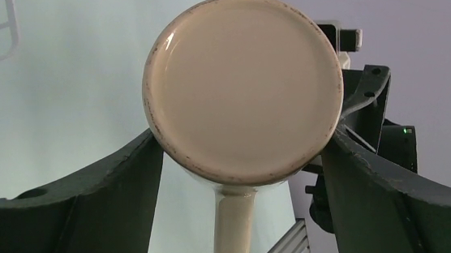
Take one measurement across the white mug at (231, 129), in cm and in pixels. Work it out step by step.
Real size ≈ 6.3 cm
Endpoints: (143, 77), (298, 169)
Size in the image = √((298 - 143)² + (169 - 77)²) = 180 px
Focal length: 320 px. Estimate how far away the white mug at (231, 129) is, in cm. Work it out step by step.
Distance from the camera = focal length · real size / size in the image = 320 · 6.3 / 180 = 11.2 cm
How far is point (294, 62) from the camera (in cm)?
11.7
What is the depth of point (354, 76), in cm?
29.0
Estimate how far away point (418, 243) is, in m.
0.064
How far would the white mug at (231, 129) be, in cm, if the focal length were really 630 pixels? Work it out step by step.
Distance from the camera = focal length · real size / size in the image = 630 · 6.3 / 180 = 22.1 cm
